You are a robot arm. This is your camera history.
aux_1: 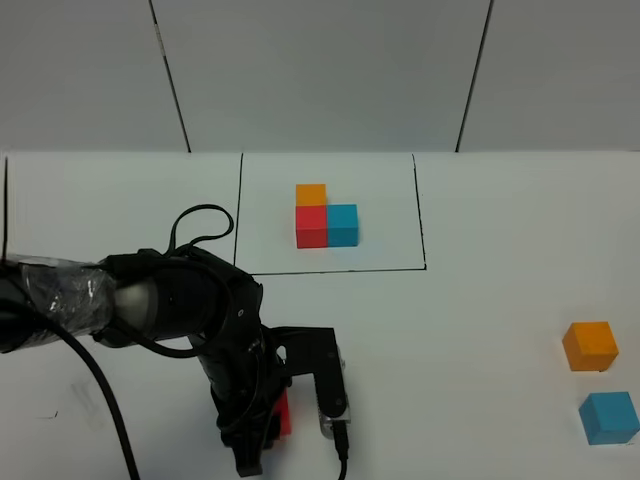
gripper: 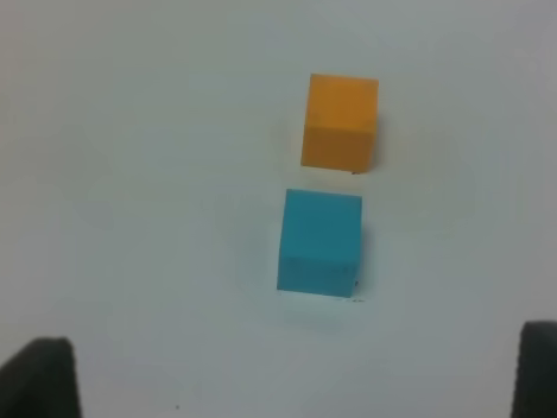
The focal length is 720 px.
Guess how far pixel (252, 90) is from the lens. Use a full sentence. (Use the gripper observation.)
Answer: The estimated depth of pixel (252, 90) from the camera is 47.9 cm.
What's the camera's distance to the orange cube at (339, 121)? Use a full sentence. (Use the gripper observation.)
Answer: The estimated depth of the orange cube at (339, 121) from the camera is 41.2 cm.
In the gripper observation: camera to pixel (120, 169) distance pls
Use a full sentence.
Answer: The camera sees pixel (120, 169) at a depth of 43.3 cm.
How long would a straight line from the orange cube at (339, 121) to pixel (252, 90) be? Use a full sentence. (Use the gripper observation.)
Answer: The actual distance between the orange cube at (339, 121) and pixel (252, 90) is close to 9.0 cm.
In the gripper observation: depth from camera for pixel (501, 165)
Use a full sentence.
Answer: In camera coordinates, pixel (501, 165) has a depth of 45.3 cm.
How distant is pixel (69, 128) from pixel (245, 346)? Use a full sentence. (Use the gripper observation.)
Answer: The distance of pixel (245, 346) from pixel (69, 128) is about 18.2 cm.
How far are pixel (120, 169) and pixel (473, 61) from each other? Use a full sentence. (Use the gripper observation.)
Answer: Measured in 3D, the distance from pixel (120, 169) to pixel (473, 61) is 25.7 cm.
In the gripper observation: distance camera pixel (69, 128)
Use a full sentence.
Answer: The estimated depth of pixel (69, 128) from the camera is 44.8 cm.
